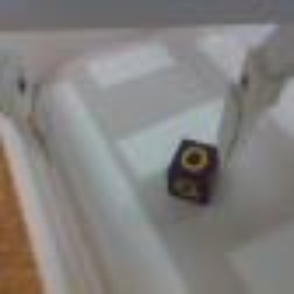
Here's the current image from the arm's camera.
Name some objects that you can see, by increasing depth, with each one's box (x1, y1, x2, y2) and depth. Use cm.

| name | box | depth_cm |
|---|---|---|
| purple cube | [168, 140, 220, 203] | 28.7 |
| white plastic tray | [42, 28, 294, 294] | 37.7 |

